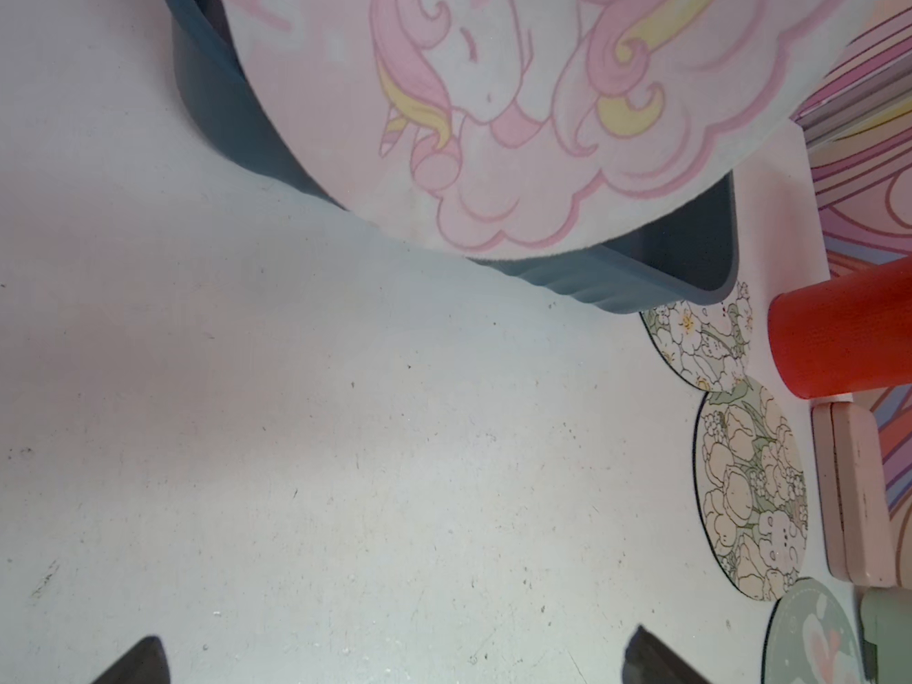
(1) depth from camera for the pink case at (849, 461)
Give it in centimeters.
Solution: 44.3 cm
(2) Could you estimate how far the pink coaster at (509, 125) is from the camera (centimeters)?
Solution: 14.9 cm
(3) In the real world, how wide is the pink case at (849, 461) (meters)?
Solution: 0.064 m
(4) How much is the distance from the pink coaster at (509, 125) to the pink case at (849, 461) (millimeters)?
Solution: 517 mm
